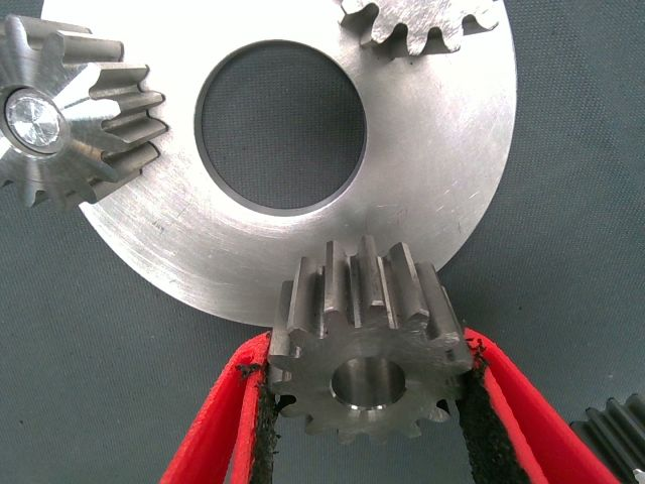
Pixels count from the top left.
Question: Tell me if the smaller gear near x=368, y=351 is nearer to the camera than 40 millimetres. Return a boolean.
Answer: False

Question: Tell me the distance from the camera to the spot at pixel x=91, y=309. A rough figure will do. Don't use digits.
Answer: One hundred forty-six millimetres

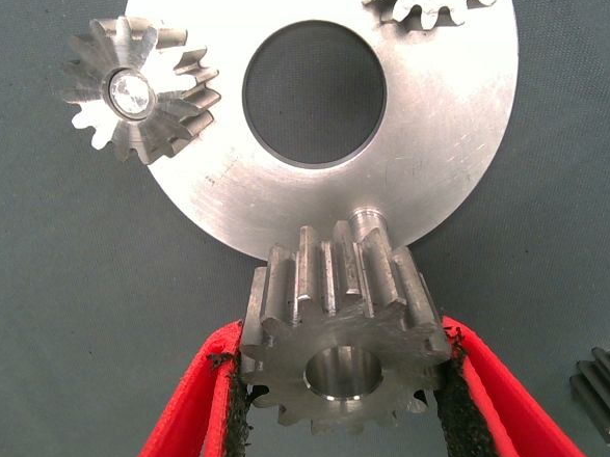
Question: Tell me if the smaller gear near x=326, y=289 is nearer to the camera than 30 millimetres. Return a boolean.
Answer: False

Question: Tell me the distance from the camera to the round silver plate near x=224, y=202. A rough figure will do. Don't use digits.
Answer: One hundred fifty-seven millimetres

